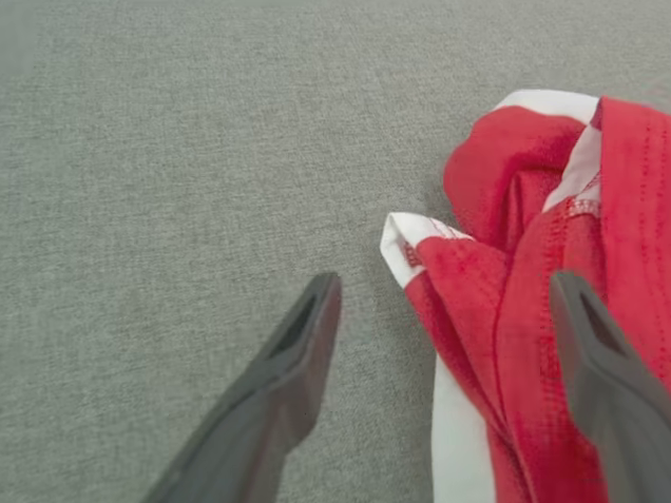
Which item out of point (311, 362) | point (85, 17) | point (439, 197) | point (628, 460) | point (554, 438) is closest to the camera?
point (628, 460)

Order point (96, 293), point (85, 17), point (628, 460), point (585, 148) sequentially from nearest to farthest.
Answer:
point (628, 460) < point (585, 148) < point (96, 293) < point (85, 17)

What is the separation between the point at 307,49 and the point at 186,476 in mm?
235

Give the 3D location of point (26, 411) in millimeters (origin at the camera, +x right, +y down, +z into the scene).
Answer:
(-86, 46, 159)

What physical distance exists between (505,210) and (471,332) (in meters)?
0.05

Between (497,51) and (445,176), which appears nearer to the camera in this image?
(445,176)

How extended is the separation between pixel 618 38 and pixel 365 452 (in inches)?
11.93

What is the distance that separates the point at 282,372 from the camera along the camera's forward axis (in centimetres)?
8.3

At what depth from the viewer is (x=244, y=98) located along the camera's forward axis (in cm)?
23.7

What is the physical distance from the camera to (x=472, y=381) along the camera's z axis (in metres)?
0.14

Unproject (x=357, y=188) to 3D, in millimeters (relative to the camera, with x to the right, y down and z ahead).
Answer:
(10, -26, 211)

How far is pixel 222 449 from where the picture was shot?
0.07 meters

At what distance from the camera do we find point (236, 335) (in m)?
0.17

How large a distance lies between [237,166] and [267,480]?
0.16 meters

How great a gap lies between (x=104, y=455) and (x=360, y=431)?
72 mm

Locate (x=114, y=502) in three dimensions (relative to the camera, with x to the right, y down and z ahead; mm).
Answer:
(-59, 69, 148)

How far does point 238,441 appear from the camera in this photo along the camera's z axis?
7.3 centimetres

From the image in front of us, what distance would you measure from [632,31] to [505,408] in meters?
0.31

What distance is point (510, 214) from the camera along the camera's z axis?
0.16 metres

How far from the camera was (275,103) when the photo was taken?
237 millimetres

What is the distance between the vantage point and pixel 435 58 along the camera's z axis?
0.881 feet

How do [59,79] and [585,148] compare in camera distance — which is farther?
[59,79]

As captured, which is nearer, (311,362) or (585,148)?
(311,362)
